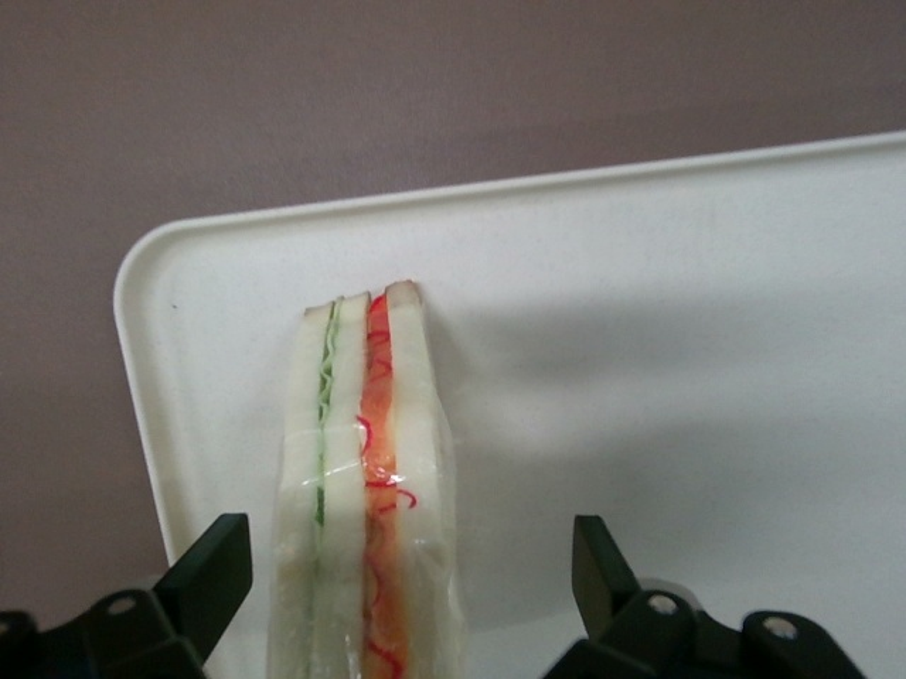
The side-to-side move that centers the gripper on the tray at 678,355 is 10.0 centimetres right.
In this image, the sandwich at 361,495 sits on the gripper's left.
For the fingertips to be even with the tray at 678,355, the arm must advance 5.9 centimetres.
